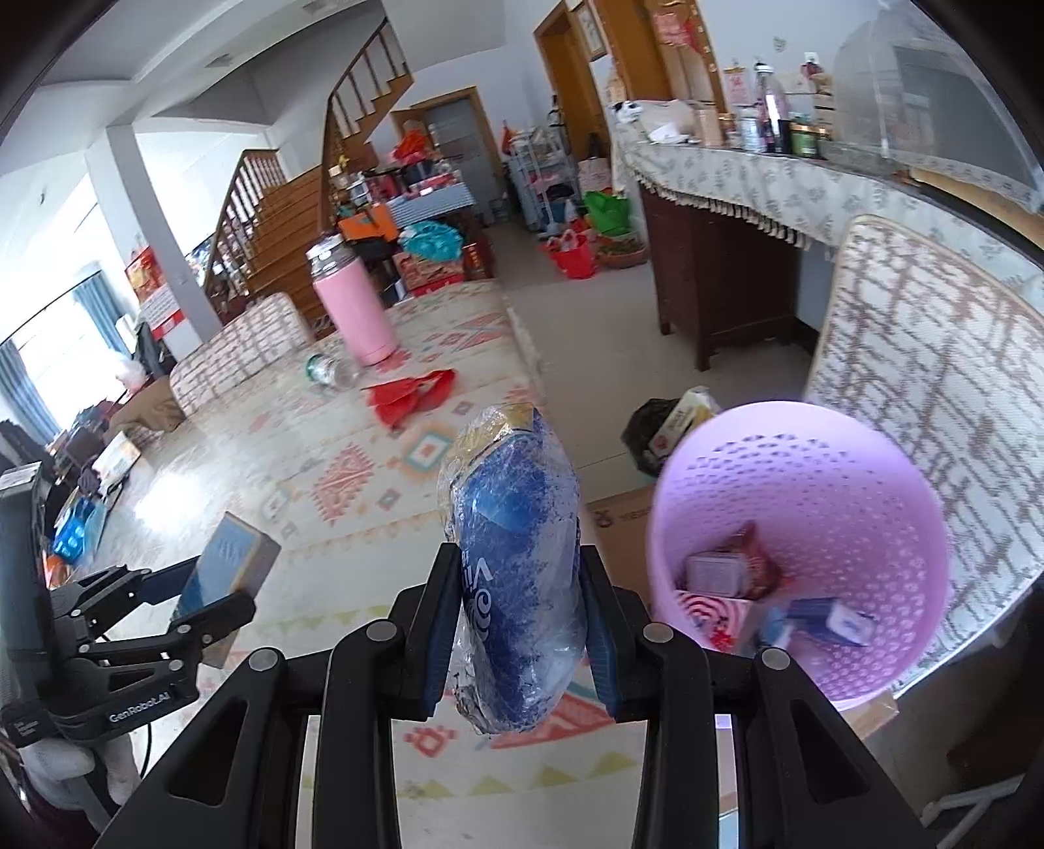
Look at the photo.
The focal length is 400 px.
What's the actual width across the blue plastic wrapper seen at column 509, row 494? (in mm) Around 30 millimeters.
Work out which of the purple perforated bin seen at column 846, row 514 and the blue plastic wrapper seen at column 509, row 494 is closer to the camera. The blue plastic wrapper.
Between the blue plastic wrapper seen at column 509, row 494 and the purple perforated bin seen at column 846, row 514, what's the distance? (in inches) Around 12.4 inches.
